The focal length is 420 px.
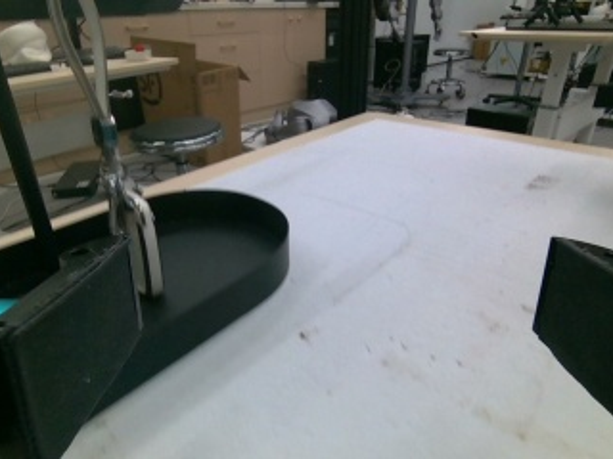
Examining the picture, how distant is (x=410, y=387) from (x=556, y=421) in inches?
2.64

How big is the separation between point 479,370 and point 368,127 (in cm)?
50.9

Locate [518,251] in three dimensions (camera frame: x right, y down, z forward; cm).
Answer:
(16.9, 1.8, 33.7)

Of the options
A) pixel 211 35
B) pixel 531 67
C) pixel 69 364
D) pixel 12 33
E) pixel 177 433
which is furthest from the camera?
pixel 531 67

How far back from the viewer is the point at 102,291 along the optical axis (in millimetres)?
72

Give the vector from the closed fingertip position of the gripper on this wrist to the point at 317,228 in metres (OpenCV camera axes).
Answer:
(0.002, -0.007, 0.256)

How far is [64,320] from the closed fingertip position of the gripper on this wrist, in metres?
0.068

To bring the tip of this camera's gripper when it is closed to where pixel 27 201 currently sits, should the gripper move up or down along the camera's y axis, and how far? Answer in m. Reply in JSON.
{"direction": "up", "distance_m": 0.025}

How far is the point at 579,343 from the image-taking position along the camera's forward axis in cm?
8.2

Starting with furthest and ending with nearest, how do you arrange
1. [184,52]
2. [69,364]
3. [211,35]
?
[211,35]
[184,52]
[69,364]

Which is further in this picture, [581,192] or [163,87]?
[163,87]

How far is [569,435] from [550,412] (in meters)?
0.012

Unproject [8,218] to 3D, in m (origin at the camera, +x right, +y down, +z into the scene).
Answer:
(-1.253, -0.045, 1.691)

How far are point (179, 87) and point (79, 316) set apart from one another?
2318 millimetres

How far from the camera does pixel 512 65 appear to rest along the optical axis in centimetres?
424.3

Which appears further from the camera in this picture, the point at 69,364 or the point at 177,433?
the point at 177,433

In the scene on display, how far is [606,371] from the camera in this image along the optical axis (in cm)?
7.5

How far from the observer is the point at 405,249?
13.31 inches

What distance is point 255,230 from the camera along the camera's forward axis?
0.351m

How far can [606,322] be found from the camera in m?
0.075

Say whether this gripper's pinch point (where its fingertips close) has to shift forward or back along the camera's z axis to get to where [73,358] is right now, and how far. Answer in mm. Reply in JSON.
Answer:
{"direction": "back", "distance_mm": 49}

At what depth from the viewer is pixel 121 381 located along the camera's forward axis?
0.199 metres

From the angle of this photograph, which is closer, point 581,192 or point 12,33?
point 581,192

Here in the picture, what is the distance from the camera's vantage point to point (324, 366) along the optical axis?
0.743 ft

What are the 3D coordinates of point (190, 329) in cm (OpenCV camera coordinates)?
(-6.4, 5.5, 22.6)

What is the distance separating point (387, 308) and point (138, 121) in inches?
92.88

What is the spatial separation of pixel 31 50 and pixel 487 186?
1598 mm
